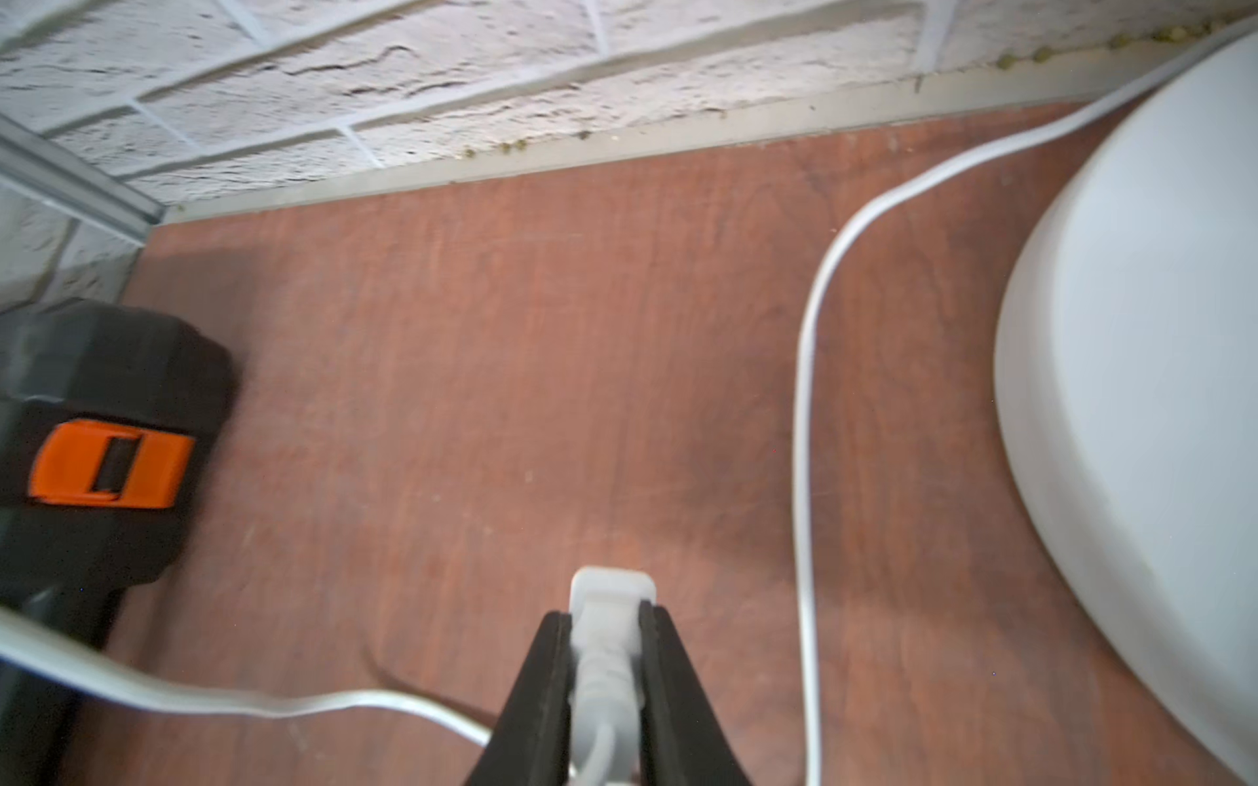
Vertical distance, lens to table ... 6.3 inches
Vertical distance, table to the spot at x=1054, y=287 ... 1.1 inches
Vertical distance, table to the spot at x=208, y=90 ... 2.4 inches
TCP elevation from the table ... 2.4 inches
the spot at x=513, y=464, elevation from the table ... 0.0 inches
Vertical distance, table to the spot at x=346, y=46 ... 2.3 inches
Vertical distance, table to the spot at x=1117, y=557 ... 1.0 inches
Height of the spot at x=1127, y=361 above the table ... 1.2 inches
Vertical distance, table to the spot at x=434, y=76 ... 1.3 inches
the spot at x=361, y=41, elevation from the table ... 2.3 inches
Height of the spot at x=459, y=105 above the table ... 0.7 inches
